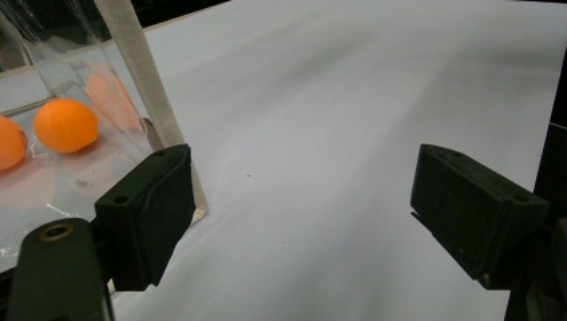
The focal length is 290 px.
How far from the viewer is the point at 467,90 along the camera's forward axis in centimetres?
26.7

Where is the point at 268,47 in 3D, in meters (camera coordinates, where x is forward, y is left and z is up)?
(0.368, 0.020, 0.144)

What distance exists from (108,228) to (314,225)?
0.374ft

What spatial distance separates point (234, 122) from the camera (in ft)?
0.801

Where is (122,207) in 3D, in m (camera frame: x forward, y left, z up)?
(0.065, 0.036, -0.011)

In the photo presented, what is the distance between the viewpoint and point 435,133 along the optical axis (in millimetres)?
222

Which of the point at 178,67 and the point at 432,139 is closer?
the point at 432,139

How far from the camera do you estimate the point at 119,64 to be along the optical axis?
0.408 ft

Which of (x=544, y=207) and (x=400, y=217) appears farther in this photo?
(x=400, y=217)

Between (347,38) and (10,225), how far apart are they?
37.9 centimetres

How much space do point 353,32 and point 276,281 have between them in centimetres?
36.1

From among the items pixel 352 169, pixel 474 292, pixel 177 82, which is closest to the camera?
pixel 474 292

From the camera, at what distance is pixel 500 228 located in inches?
2.70

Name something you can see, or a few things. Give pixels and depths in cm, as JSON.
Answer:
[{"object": "ball", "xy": [64, 126], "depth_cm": 20.6}]

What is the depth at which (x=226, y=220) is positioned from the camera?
0.553 feet

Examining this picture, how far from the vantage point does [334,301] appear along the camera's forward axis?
0.131 m

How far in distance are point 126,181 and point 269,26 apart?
1.350 feet

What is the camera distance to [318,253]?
15.0 centimetres
